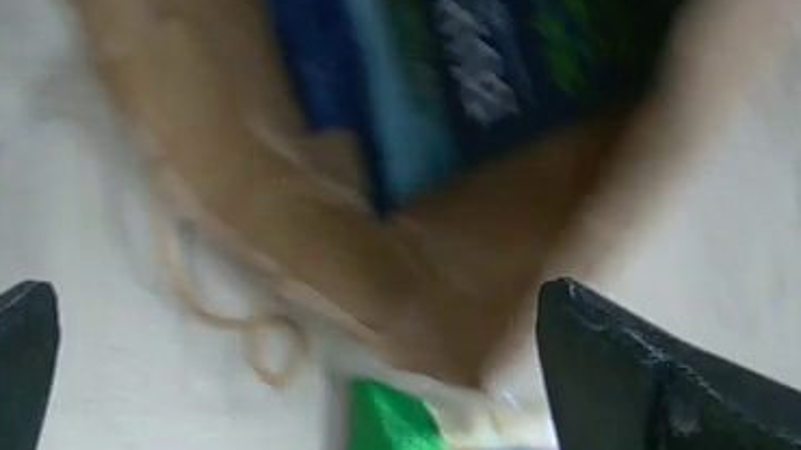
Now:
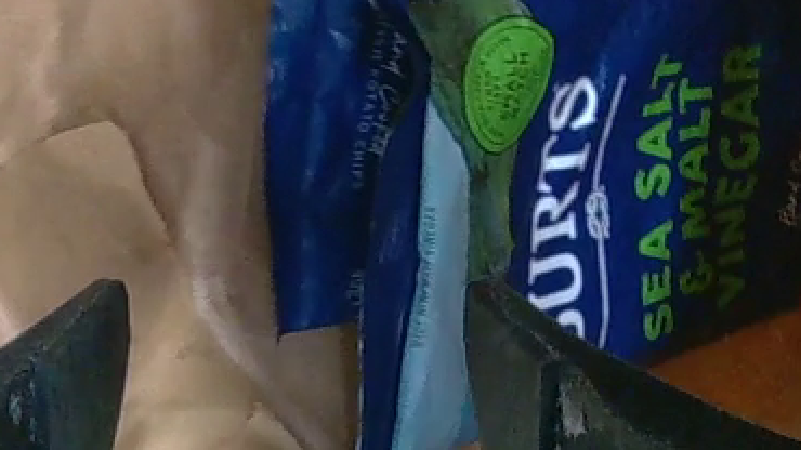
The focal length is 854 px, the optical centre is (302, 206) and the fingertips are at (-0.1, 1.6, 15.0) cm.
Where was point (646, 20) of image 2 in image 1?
out of view
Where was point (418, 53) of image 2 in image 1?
out of view
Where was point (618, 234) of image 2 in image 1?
[520, 27]
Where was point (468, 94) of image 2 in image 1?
out of view
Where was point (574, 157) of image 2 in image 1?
out of view
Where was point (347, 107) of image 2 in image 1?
out of view
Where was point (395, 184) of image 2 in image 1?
[343, 17]
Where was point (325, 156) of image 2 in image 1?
[313, 22]
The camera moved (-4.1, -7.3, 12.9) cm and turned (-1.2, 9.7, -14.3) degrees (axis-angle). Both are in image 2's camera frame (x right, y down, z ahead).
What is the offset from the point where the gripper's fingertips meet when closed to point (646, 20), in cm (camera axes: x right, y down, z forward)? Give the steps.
In image 1: out of view, so can't triangulate
Depth by eye ≈ 21.9 cm
Right of the camera = (x - centre x) × depth / focal length = (646 - 302) × 21.9 / 854 = 8.8 cm
Down from the camera = (y - centre y) × depth / focal length = (20 - 206) × 21.9 / 854 = -4.8 cm
From the fingertips = (right, down, depth) - fingertips = (8.8, -4.8, 21.9) - (-0.1, 1.6, 15.0) = (8.9, -6.4, 6.9) cm
Would closing now pinch that exact spot? no
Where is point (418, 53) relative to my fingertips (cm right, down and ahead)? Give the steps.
In image 1: out of view, so can't triangulate
Depth by eye ≈ 17.4 cm
Right of the camera = (x - centre x) × depth / focal length = (418 - 302) × 17.4 / 854 = 2.4 cm
Down from the camera = (y - centre y) × depth / focal length = (53 - 206) × 17.4 / 854 = -3.1 cm
From the fingertips = (right, down, depth) - fingertips = (2.4, -3.1, 17.4) - (-0.1, 1.6, 15.0) = (2.5, -4.7, 2.4) cm
Would closing now pinch that exact spot? no
